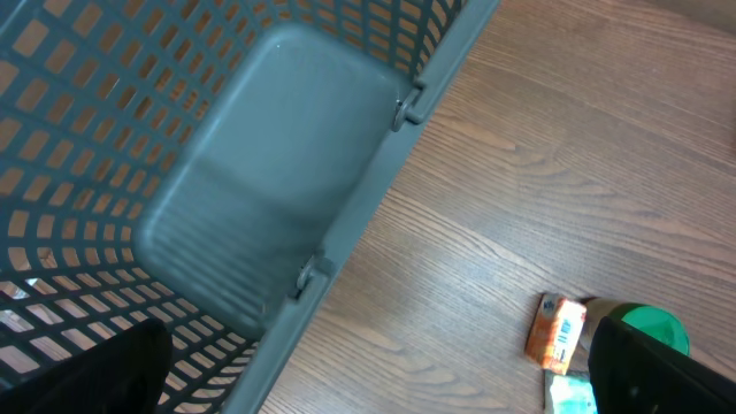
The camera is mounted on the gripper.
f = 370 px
How long would a straight line from the spot at pixel (520, 82) to the spot at pixel (518, 231) be? [mm] Answer: 193 millimetres
How far into the scene is the spot at pixel (520, 82), counting from the camera? [mm] Answer: 478 millimetres
Where along the depth axis is the spot at pixel (518, 231), counting from the camera? [mm] Answer: 449 millimetres
Tell me how far into the scene the spot at pixel (166, 200) sits, measured from the camera. [mm] Answer: 455 millimetres
is the camera less than 120 millimetres away from the spot at pixel (386, 166)
(yes/no) Answer: no
Taking 700 millimetres as the threshold, is the spot at pixel (45, 251) beyond it from the camera? (yes/no) Answer: no
